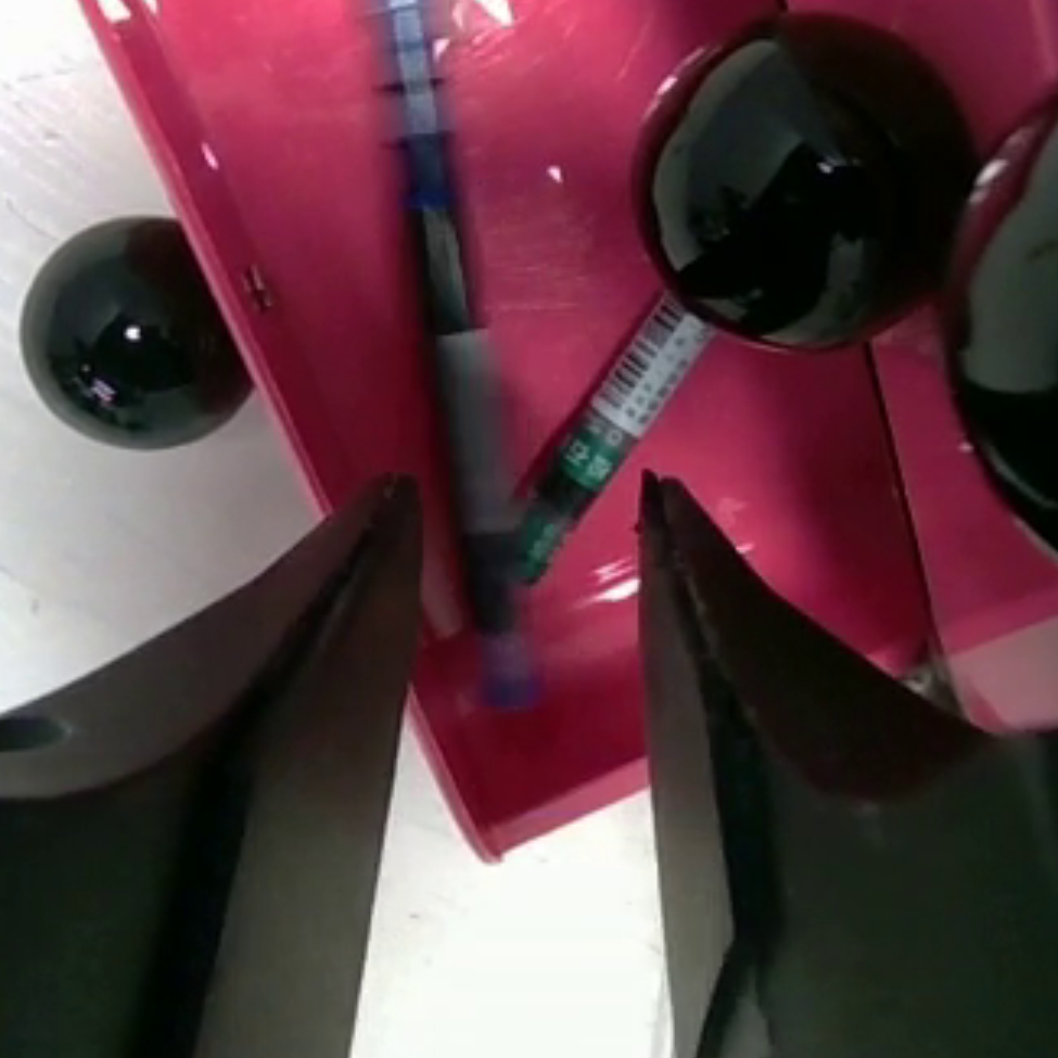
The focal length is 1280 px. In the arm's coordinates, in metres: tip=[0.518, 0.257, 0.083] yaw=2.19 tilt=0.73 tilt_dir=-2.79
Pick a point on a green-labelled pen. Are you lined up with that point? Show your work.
Green-labelled pen: at (613, 408)
Where the gripper would land if it went straight down: (467, 407)
Offset right in the image ≈ 0.021 m
Offset up in the image ≈ 0.000 m
Image right, in the arm's axes = (cos(yaw), sin(yaw)) = (cos(2.19), sin(2.19)) = (-0.580, 0.814)
Image up, in the arm's axes = (-sin(yaw), cos(yaw)) = (-0.814, -0.580)
Move = offset right × image right + offset up × image up = 0.021 × (-0.580, 0.814) + 0.000 × (-0.814, -0.580) = (-0.012, 0.017) m
Goal = tip + move = (0.518, 0.257) + (-0.012, 0.017) = (0.506, 0.274) m
Length of the move = √((-0.012)² + 0.017²) = 0.021 m
Lined up (within 0.02 m)? 0.021 ≥ 0.02, so no
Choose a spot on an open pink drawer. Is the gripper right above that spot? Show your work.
Open pink drawer: at (193, 50)
Where the gripper would land if it went straight down: (467, 407)
Offset right in the image ≈ -0.038 m
Offset up in the image ≈ 0.053 m
Image right, in the arm's axes = (cos(yaw), sin(yaw)) = (cos(2.19), sin(2.19)) = (-0.580, 0.814)
Image up, in the arm's axes = (-sin(yaw), cos(yaw)) = (-0.814, -0.580)
Move = offset right × image right + offset up × image up = -0.038 × (-0.580, 0.814) + 0.053 × (-0.814, -0.580) = (-0.021, -0.062) m
Goal = tip + move = (0.518, 0.257) + (-0.021, -0.062) = (0.497, 0.195) m
Length of the move = √((-0.021)² + (-0.062)²) = 0.065 m
Lined up (within 0.02 m)? 0.065 ≥ 0.02, so no
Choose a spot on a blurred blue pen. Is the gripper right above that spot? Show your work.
Blurred blue pen: at (418, 115)
Where the gripper would land if it went straight down: (467, 407)
Offset right in the image ≈ -0.007 m
Offset up in the image ≈ 0.044 m
Image right, in the arm's axes = (cos(yaw), sin(yaw)) = (cos(2.19), sin(2.19)) = (-0.580, 0.814)
Image up, in the arm's axes = (-sin(yaw), cos(yaw)) = (-0.814, -0.580)
Move = offset right × image right + offset up × image up = -0.007 × (-0.580, 0.814) + 0.044 × (-0.814, -0.580) = (-0.032, -0.031) m
Goal = tip + move = (0.518, 0.257) + (-0.032, -0.031) = (0.486, 0.226) m
Length of the move = √((-0.032)² + (-0.031)²) = 0.045 m
Lined up (within 0.02 m)? 0.045 ≥ 0.02, so no
